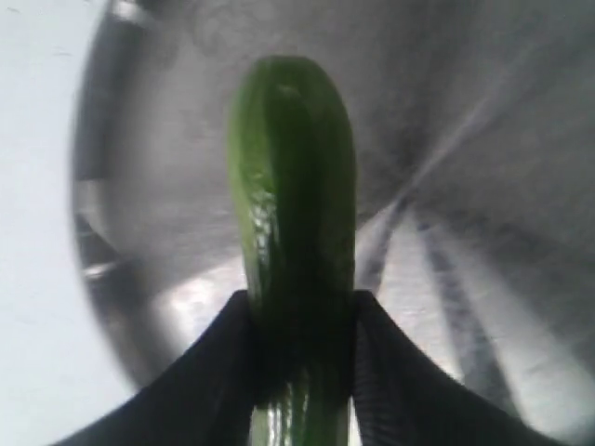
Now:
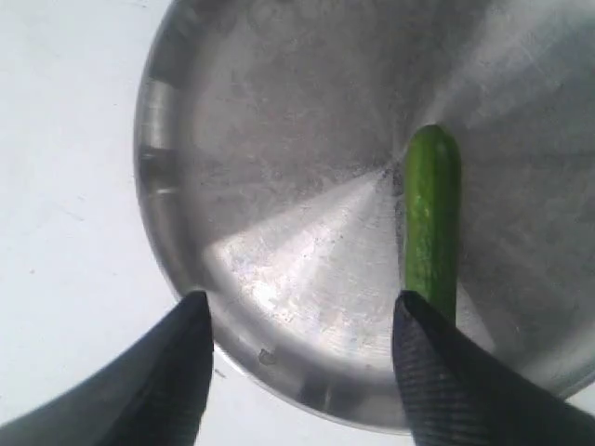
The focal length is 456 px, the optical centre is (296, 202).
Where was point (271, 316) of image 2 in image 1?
hidden
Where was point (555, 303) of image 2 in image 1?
out of view
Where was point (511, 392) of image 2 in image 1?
on the gripper
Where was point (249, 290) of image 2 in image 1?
hidden
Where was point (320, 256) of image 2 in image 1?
hidden
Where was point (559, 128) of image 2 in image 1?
out of view
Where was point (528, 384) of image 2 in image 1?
on the gripper
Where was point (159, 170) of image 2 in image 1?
[104, 251]
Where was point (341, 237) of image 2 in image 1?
hidden
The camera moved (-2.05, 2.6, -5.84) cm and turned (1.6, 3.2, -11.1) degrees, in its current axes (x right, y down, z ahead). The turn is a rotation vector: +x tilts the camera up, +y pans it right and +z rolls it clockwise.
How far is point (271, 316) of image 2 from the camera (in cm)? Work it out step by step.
Same point in image 1: hidden, so can't triangulate
Depth ≈ 24.0 cm
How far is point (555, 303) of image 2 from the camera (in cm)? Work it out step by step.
Same point in image 1: out of view, so can't triangulate
Depth ≈ 21.3 cm
